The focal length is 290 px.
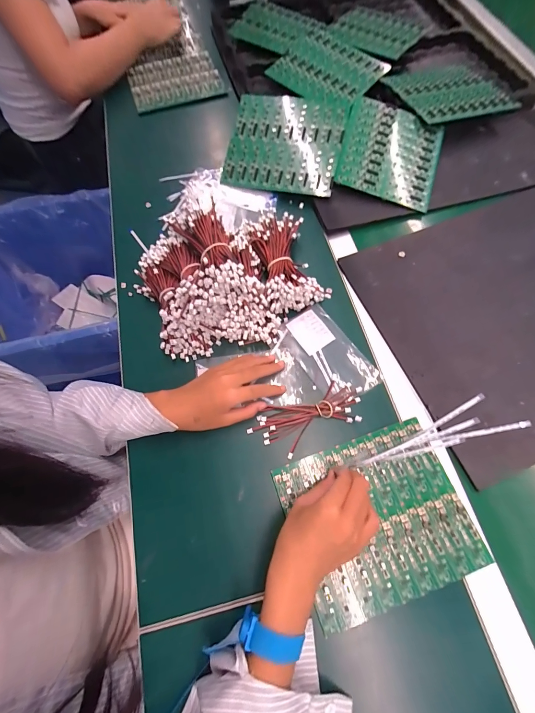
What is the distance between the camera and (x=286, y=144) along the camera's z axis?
506mm

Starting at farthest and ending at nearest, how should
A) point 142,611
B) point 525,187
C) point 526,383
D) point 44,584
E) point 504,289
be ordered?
point 525,187
point 504,289
point 526,383
point 142,611
point 44,584

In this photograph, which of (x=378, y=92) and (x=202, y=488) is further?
(x=378, y=92)

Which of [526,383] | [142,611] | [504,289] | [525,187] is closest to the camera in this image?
[142,611]

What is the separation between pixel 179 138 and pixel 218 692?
881 mm

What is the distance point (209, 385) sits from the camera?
0.349 meters

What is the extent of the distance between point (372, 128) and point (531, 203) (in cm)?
30.0

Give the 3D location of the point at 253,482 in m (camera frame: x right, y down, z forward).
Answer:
(-0.017, 0.153, 0.355)

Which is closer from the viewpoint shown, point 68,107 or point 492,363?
point 492,363

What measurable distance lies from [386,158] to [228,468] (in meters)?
0.565

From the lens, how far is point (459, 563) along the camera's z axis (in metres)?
0.314

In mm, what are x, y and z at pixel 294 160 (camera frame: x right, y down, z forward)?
(46, -334, 499)

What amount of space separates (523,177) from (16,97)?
3.388 ft

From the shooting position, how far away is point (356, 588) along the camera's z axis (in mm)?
311

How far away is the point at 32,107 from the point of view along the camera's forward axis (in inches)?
25.45

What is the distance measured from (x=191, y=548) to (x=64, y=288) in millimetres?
846

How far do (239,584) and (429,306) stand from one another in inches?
17.27

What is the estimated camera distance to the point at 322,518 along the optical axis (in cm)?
27.5

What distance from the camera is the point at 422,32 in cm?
63.4

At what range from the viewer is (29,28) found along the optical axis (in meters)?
0.512

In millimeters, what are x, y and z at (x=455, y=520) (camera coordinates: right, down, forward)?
(211, 185, 329)

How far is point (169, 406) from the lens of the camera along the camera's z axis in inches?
13.79

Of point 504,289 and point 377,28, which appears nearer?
point 504,289
